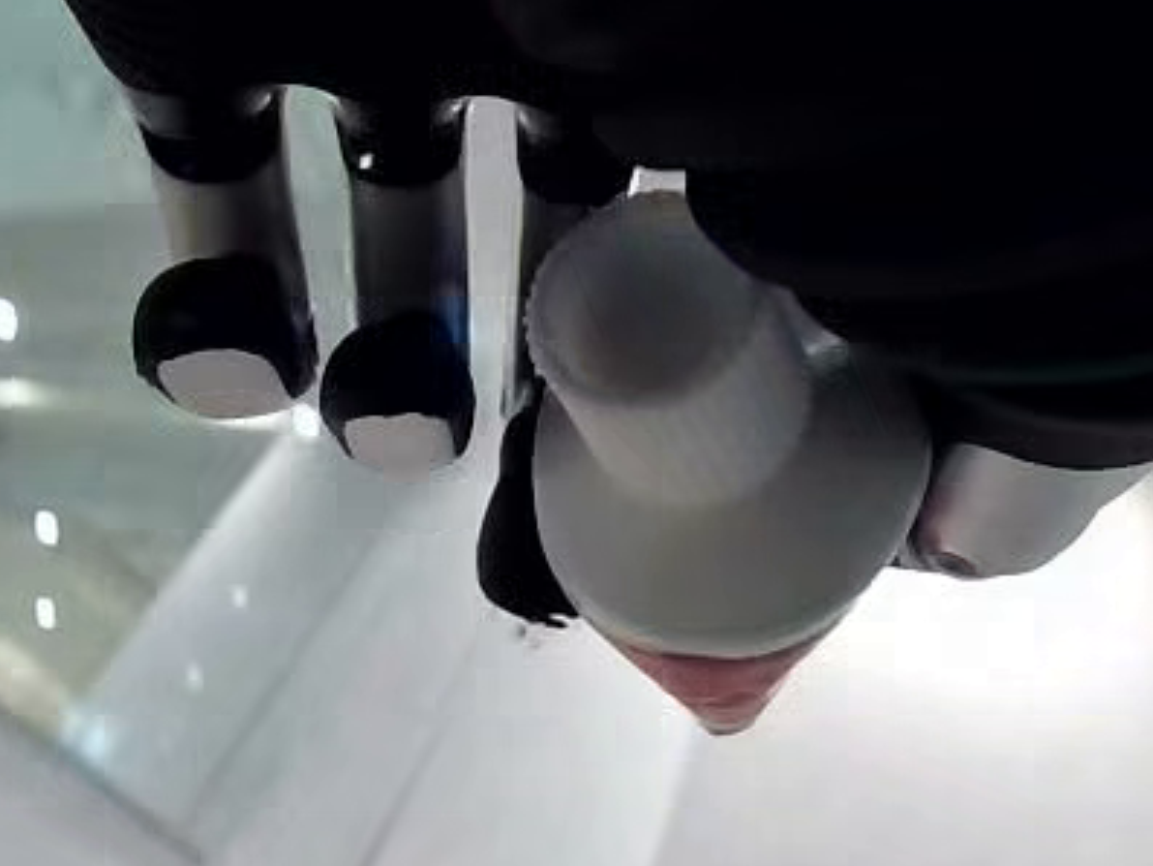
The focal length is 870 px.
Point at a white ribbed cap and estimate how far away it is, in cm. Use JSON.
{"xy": [666, 350], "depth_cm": 8.3}
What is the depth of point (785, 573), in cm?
9.3
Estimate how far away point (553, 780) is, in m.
1.103
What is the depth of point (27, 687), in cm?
58.2
